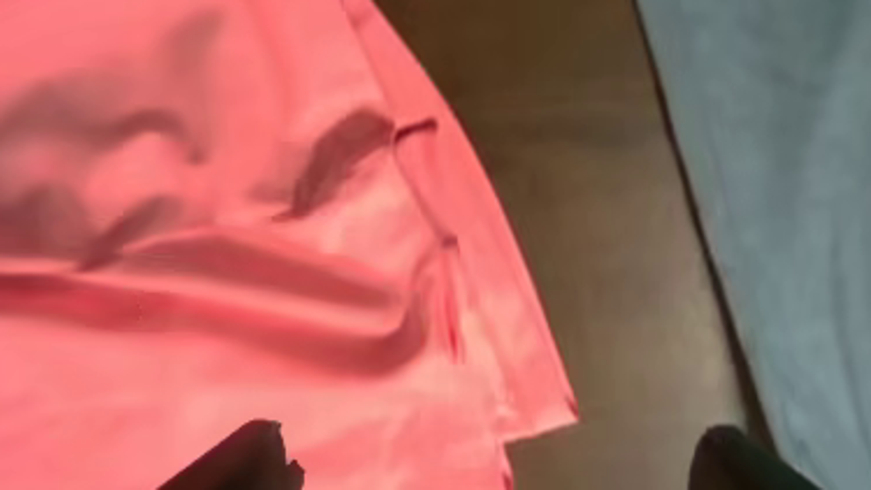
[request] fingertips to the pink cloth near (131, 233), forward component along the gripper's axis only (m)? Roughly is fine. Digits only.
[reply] 0.15
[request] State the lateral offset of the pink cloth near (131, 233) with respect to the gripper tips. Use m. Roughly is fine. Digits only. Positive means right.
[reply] -0.12
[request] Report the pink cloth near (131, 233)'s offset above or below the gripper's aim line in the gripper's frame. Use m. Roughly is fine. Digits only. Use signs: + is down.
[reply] 0.05
